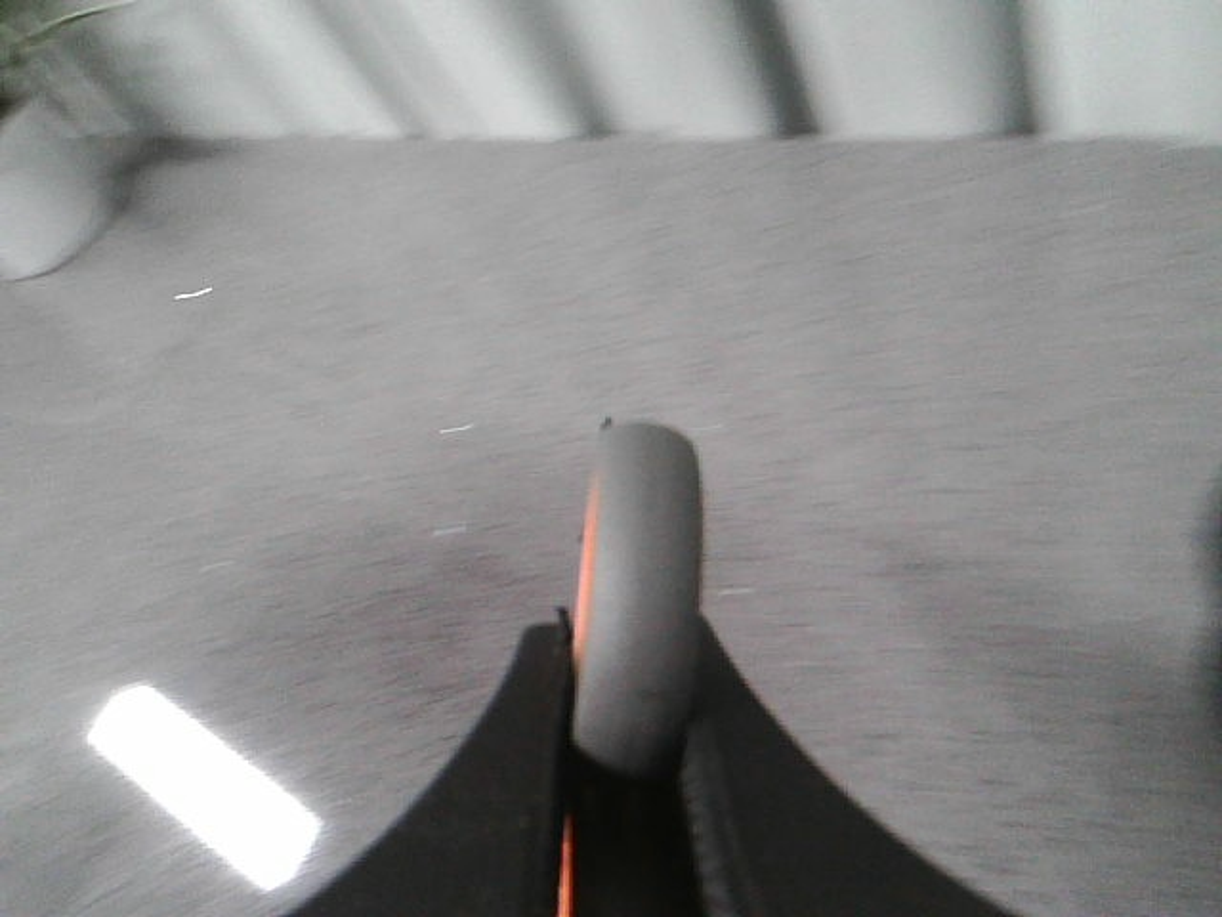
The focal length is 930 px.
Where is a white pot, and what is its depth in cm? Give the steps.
Position in the image: (58, 201)
Edge pixels: (57, 113), (57, 266)
Apparent size = 266 - 113 = 153 px
True size ~ 15.6 cm
Distance = focal length * true size / apparent size = 930 * 15.6 / 153 = 94.8 cm
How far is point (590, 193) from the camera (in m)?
0.638
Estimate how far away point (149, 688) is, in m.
0.551
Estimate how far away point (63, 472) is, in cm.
73.5
